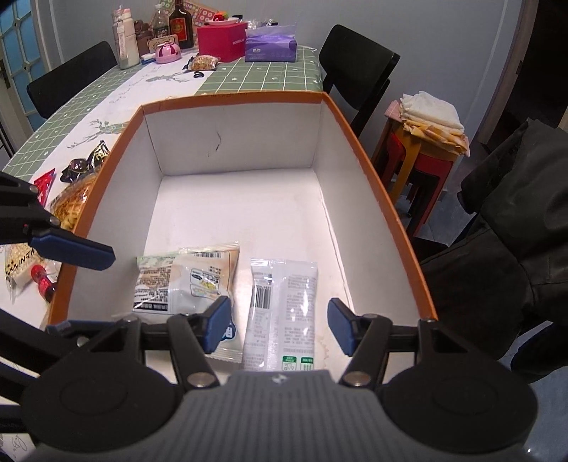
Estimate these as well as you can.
how much farther the spot at pixel x=368, y=134 is than the spot at pixel x=149, y=85 (centimetres) = 66.6
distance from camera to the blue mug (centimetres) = Blue mug not visible.
the long white packet camera depth (centimetres) = 22.7
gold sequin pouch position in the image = Gold sequin pouch not visible.
the spot at pixel x=492, y=160 depth (from camera) (centimetres) = 49.2
